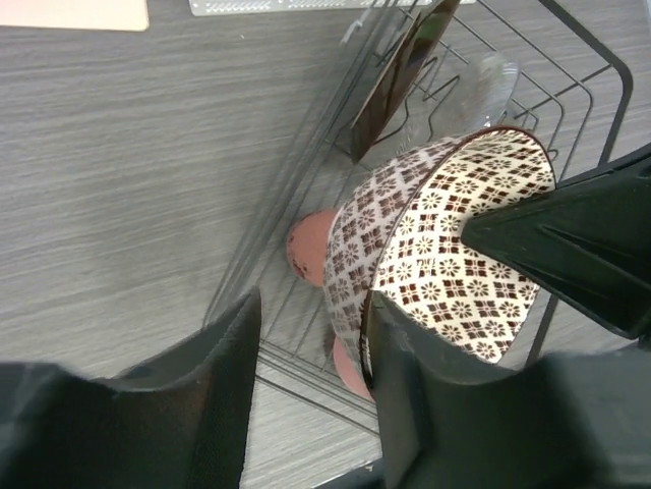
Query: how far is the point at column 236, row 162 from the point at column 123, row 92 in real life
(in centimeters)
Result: Best guess: 11.3 centimeters.
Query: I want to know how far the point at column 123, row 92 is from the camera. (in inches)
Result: That's 13.7 inches.
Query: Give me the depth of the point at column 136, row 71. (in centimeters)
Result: Roughly 35.2 centimeters from the viewpoint.
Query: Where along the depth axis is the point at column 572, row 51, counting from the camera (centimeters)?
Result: That's 51.0 centimeters.
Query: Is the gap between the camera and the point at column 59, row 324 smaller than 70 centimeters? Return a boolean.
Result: True
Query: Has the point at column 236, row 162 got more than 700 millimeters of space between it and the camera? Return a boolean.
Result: False
